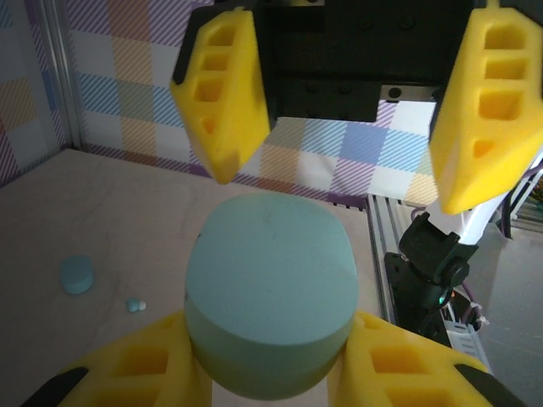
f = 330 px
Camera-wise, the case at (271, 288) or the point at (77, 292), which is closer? case at (271, 288)
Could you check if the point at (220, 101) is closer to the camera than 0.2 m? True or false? True
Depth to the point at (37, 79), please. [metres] 0.700
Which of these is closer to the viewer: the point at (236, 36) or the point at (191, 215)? point at (236, 36)
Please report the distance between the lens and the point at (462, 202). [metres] 0.092
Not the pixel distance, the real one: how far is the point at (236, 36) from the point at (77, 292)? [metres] 0.453
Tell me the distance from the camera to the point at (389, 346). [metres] 0.067
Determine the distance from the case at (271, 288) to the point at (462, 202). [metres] 0.062
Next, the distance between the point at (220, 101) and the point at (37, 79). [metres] 0.789
